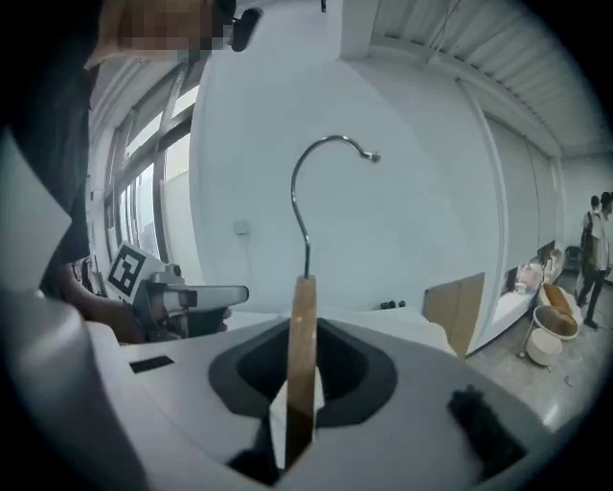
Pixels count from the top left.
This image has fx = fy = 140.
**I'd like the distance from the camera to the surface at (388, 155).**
I'd estimate 0.665 meters.

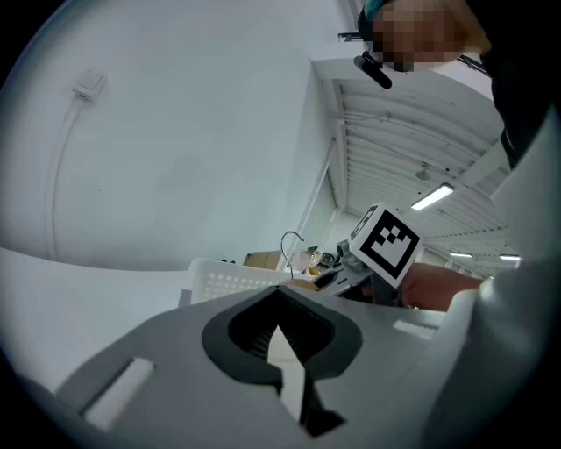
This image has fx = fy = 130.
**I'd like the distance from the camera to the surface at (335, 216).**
I'd estimate 5.181 meters.

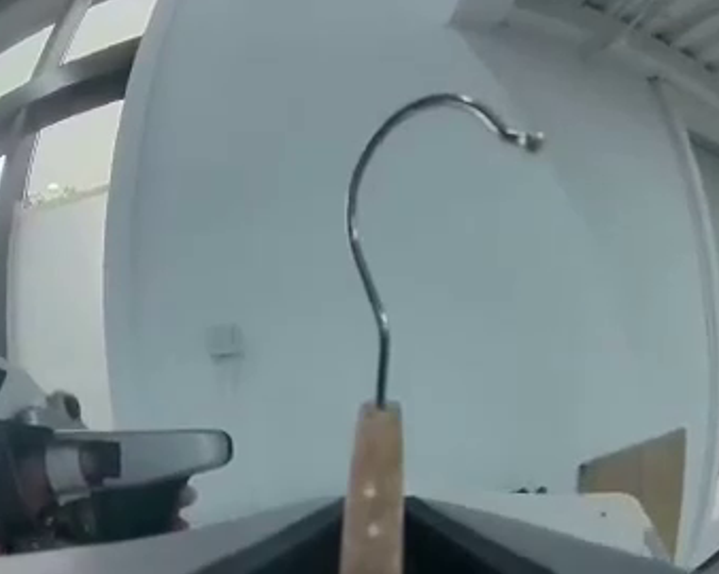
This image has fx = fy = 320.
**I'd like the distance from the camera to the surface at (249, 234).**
I'd estimate 0.905 meters.

